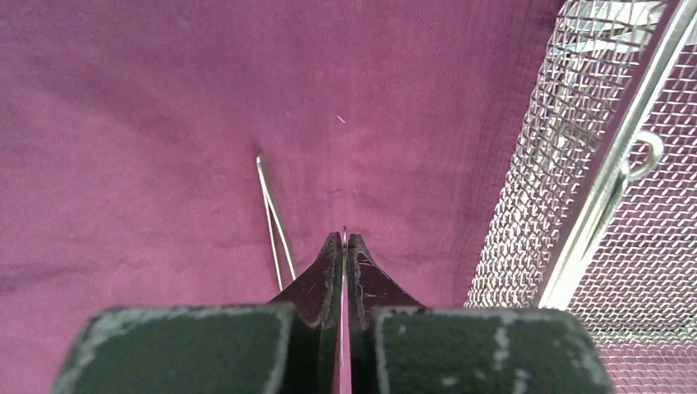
Question: Say the depth of point (567,173).
Answer: 123 mm

Question: Point (430,152) and point (442,80): distance?
Answer: 34 mm

Question: Q: distance between point (378,46) and point (316,112)?
Answer: 38 mm

Question: From where this photo was taken, how far away is point (442,80)?
Answer: 153 mm

Question: Camera-to-point (430,152) range?
Answer: 170 mm

Question: Can you estimate how far point (567,173) is from point (390,259)?
Answer: 107 mm

Question: Which is nearer in depth, point (390,259) or point (316,112)?
Answer: point (316,112)

Question: What is the depth value of point (161,150)?
Answer: 163 mm

